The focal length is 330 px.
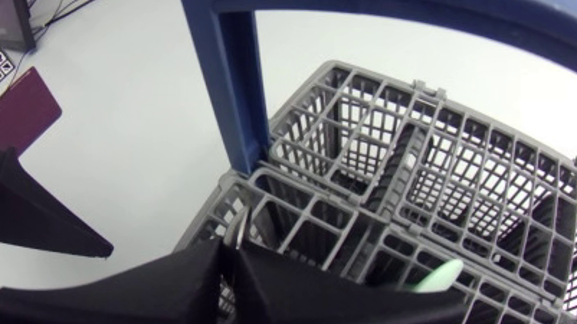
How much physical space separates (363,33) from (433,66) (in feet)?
0.317

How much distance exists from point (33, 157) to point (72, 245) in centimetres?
28.7

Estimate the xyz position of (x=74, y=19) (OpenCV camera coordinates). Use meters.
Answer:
(-0.463, -0.324, 0.563)

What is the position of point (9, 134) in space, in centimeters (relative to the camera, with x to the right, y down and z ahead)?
(-42.6, -4.3, 36.9)

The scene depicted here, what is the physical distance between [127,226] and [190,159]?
0.287ft

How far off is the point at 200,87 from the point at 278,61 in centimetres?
9.3

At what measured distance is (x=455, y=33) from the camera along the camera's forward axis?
0.358m

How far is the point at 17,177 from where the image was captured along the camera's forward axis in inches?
4.84

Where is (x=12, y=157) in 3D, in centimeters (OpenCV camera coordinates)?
(-14.3, -0.2, 12.6)

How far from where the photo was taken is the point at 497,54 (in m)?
0.333

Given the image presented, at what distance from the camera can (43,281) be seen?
236mm

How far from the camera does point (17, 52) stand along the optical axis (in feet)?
1.787

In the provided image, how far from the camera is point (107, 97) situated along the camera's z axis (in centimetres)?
37.4

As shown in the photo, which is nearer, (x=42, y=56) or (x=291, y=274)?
(x=291, y=274)

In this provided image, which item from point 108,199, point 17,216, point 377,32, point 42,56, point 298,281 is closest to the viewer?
point 298,281

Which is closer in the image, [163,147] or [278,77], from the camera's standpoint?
[163,147]

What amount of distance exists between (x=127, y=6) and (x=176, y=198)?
472mm

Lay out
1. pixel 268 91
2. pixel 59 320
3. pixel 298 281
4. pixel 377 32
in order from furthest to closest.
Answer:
pixel 377 32, pixel 268 91, pixel 298 281, pixel 59 320

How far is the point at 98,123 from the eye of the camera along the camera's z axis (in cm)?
34.7

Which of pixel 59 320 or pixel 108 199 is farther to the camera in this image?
pixel 108 199

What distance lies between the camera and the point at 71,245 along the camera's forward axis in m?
0.146

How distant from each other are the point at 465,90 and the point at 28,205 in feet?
1.244

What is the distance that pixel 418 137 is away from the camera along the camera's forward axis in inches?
6.54
